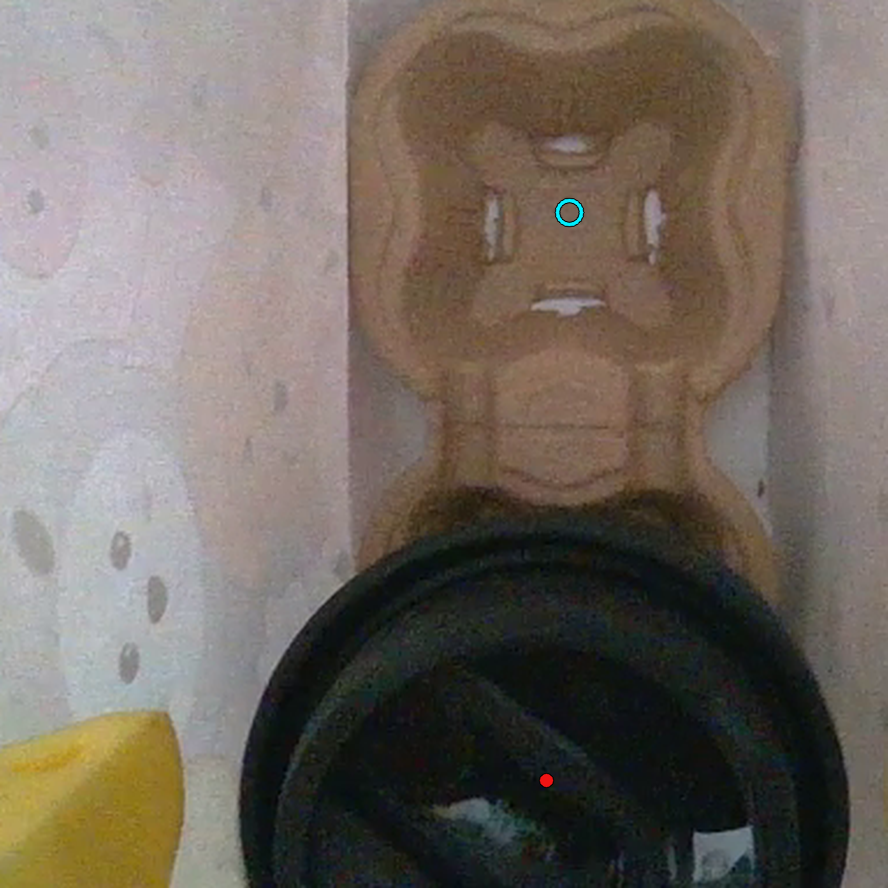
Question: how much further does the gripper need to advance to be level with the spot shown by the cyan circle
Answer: 17.8 cm.

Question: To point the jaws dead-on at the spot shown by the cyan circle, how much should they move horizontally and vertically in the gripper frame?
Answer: Right: 1.0 cm / up: 1.3 cm.

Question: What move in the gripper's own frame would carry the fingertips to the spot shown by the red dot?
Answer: Right: 0.2 cm / down: 2.5 cm / forward: 1.9 cm.

